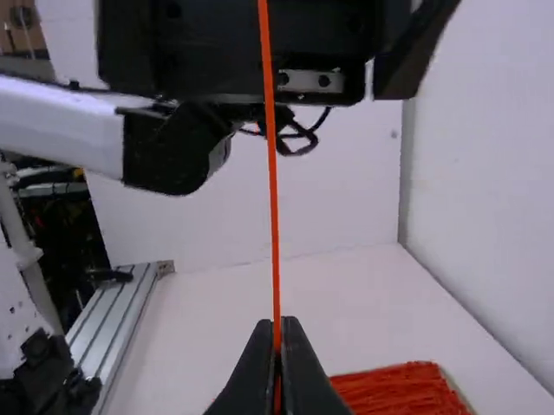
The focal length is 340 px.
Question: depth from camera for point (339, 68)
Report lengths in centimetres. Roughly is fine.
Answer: roughly 17cm

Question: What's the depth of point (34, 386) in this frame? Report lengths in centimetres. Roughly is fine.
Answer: roughly 37cm

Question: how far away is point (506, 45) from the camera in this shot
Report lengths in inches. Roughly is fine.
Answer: roughly 21in

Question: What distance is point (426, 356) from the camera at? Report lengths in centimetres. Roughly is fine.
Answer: roughly 57cm

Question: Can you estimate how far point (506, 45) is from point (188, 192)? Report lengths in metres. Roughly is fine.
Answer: roughly 0.57m

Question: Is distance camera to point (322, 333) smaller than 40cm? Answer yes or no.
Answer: no

